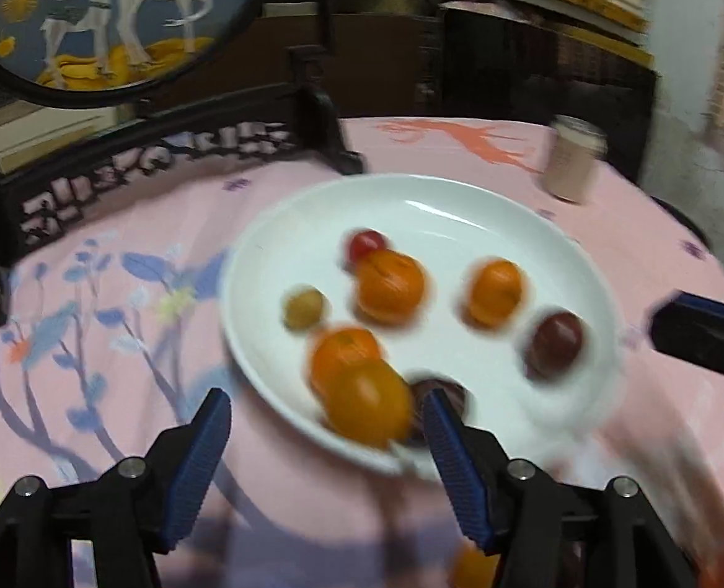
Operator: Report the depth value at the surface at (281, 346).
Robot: Approx. 20.8 cm.
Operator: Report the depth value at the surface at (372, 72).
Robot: Approx. 95.2 cm.
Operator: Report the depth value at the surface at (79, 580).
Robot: Approx. 10.3 cm.
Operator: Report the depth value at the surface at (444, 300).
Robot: Approx. 25.2 cm.
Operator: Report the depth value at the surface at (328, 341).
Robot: Approx. 18.1 cm.
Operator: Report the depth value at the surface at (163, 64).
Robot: Approx. 25.7 cm.
